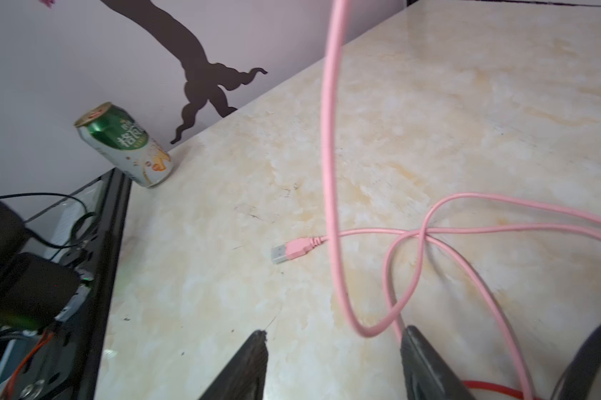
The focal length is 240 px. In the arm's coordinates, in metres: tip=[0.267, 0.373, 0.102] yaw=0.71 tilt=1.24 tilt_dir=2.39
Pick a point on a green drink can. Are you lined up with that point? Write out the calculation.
Green drink can: pixel (108, 128)
Where the gripper would land, going straight down: (369, 381)
Gap right in the image ≈ -0.312 m
Gap up in the image ≈ 0.269 m
Image right, in the arm's axes = (cos(yaw), sin(yaw)) = (cos(0.71), sin(0.71)) = (0.758, 0.652)
Image up, in the arm's axes = (-sin(yaw), cos(yaw)) = (-0.652, 0.758)
Move = gap right * image right + gap up * image up = -0.312 * (0.758, 0.652) + 0.269 * (-0.652, 0.758) = (-0.412, 0.000) m
Target = tip + move = (0.267, 0.373) + (-0.412, 0.000) = (-0.145, 0.373) m
Distance to move = sqrt((-0.412)^2 + 0.000^2) = 0.412 m
Lined up (within 0.02 m)? 0.412 >= 0.02, so no
